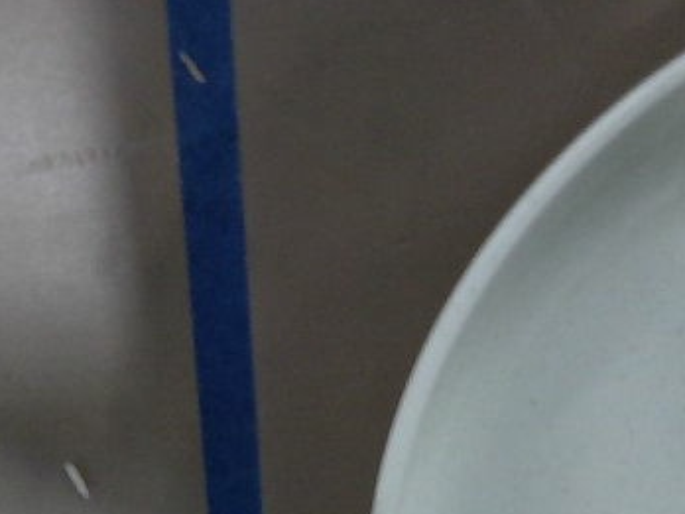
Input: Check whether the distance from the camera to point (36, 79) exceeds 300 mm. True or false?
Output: false
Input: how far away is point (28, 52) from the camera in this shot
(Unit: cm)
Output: around 14.2 cm
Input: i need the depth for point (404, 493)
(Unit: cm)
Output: around 16.8 cm
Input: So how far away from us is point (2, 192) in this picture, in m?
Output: around 0.146 m
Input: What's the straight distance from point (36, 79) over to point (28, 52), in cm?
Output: around 0.4 cm
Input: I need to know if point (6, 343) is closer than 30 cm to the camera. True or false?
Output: true
